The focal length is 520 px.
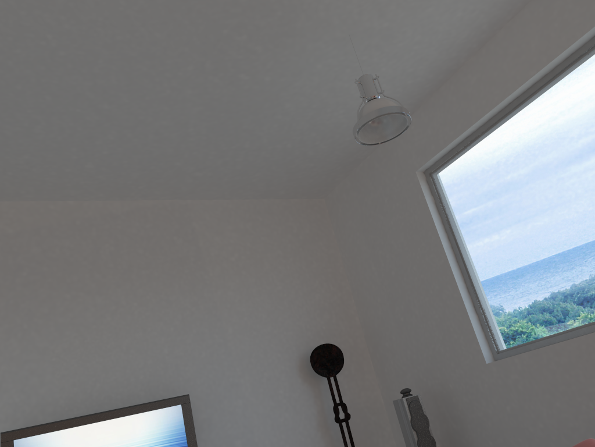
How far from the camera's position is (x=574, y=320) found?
3.68 meters

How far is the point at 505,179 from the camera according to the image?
13.6 feet

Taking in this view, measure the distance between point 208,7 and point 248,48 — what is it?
46 centimetres

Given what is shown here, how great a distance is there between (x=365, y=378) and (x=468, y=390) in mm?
1268

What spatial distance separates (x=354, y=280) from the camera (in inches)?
226

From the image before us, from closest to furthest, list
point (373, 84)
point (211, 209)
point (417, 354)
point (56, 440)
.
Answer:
point (373, 84) → point (56, 440) → point (417, 354) → point (211, 209)

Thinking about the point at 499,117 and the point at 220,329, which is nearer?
the point at 499,117

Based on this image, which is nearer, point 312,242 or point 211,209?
point 211,209

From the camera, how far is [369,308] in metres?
5.50

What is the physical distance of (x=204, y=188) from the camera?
205 inches

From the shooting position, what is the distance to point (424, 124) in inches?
186

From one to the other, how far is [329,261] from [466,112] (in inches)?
90.4

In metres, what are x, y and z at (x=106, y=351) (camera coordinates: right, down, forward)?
(-1.61, 1.08, 4.36)

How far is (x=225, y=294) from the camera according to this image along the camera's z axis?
5.08m

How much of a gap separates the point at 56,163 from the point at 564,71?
394 centimetres

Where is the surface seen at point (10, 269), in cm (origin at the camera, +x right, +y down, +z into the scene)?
(-239, 38, 429)

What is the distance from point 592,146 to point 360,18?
181 centimetres

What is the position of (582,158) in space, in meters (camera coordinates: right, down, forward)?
(1.99, -0.46, 3.59)

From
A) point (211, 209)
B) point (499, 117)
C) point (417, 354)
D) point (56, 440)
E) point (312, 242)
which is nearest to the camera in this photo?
point (56, 440)

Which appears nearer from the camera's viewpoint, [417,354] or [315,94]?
[315,94]

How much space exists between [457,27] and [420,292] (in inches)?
91.6

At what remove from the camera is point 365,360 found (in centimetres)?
547

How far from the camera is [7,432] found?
3605 mm
